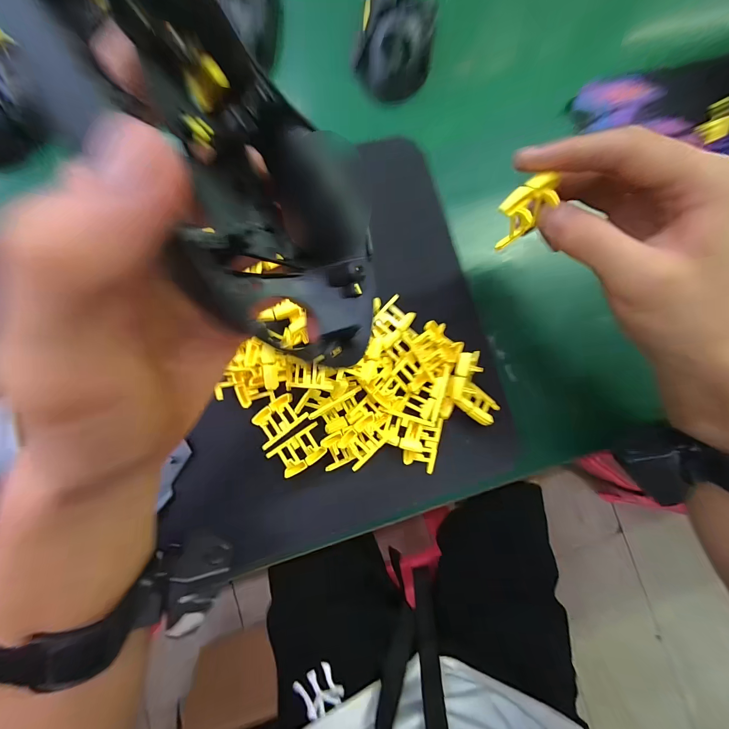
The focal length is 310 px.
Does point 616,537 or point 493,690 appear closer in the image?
point 493,690

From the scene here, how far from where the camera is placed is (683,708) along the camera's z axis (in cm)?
97.4

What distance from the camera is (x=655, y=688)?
101.1 cm

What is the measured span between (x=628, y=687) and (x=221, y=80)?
177.8 centimetres

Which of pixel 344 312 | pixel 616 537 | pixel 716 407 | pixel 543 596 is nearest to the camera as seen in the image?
pixel 344 312

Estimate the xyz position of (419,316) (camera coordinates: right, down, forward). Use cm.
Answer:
(5.0, -4.4, 28.2)

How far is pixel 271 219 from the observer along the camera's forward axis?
128 mm

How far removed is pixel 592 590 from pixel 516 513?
1.033 m

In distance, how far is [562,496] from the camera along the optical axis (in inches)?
44.94

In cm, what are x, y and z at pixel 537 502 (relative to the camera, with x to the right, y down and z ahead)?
(27.1, 21.7, 48.8)

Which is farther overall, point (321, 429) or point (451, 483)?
point (451, 483)

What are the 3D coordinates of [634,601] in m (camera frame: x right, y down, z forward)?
(0.911, 0.800, 1.051)

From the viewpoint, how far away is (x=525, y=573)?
465mm

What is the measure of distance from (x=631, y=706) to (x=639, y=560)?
503 millimetres

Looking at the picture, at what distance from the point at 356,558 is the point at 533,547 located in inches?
10.93

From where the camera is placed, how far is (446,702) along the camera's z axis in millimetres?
326

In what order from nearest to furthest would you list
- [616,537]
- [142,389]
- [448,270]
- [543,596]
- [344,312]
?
[142,389] < [344,312] < [448,270] < [543,596] < [616,537]

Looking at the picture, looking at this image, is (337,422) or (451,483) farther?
(451,483)

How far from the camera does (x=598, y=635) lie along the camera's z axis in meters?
1.106

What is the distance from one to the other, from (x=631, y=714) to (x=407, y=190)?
5.735 feet

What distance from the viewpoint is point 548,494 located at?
117.2cm

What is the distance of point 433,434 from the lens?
25.0cm

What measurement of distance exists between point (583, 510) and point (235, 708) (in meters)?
1.174
